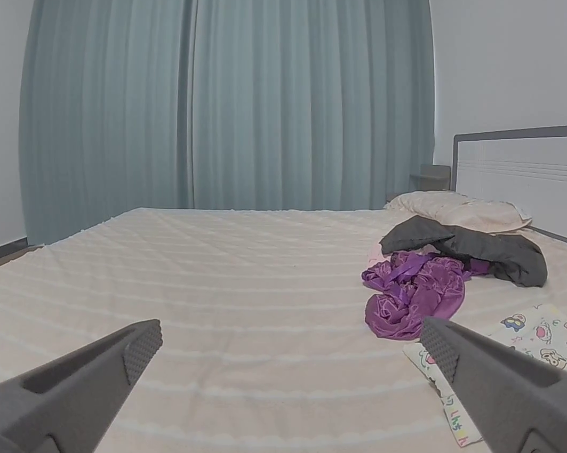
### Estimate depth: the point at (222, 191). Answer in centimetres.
That's 182.6 cm.

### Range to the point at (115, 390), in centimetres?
It's about 7.0 cm away.

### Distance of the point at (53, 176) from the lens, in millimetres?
Approximately 1779 mm.

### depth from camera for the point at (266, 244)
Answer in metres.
0.979 m, roughly.

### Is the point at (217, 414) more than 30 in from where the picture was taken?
no

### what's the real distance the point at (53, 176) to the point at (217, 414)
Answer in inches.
92.5 in

